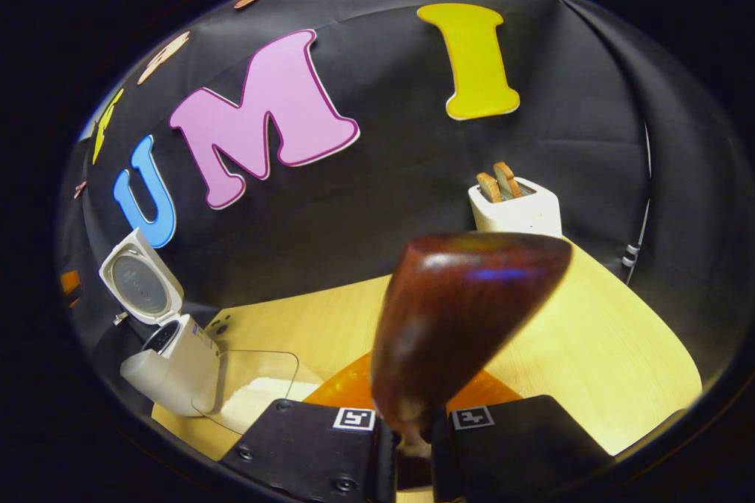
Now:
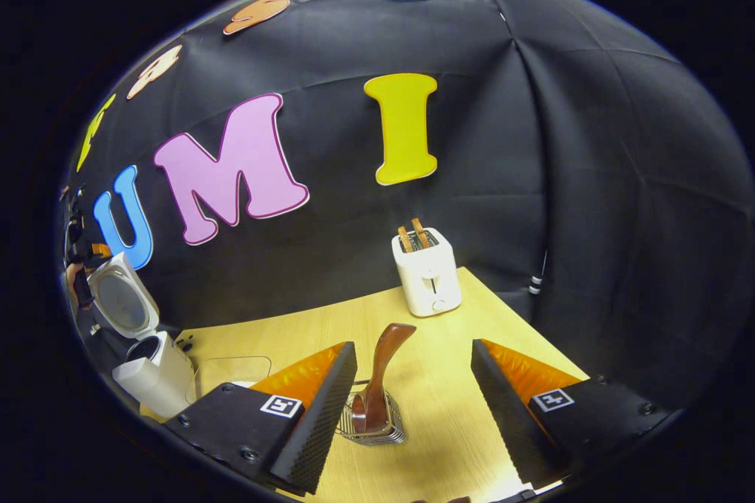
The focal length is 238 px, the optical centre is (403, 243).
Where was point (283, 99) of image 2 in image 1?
[317, 33]
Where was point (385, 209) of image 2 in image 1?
[460, 151]
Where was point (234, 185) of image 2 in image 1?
[262, 129]
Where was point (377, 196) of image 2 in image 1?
[449, 133]
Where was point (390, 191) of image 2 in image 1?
[465, 129]
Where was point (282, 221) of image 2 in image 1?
[326, 169]
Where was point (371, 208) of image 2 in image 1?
[442, 149]
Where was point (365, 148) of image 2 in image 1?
[428, 78]
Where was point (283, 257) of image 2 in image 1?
[330, 216]
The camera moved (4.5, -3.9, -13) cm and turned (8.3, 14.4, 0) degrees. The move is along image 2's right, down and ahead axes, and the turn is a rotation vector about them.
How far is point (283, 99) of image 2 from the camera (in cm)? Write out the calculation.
Same point in image 1: (317, 33)
Lens distortion: too large to triangulate
Estimated depth ≈ 36.5 cm
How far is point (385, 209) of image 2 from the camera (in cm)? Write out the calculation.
Same point in image 1: (460, 151)
Lens distortion: too large to triangulate
Estimated depth ≈ 57.7 cm
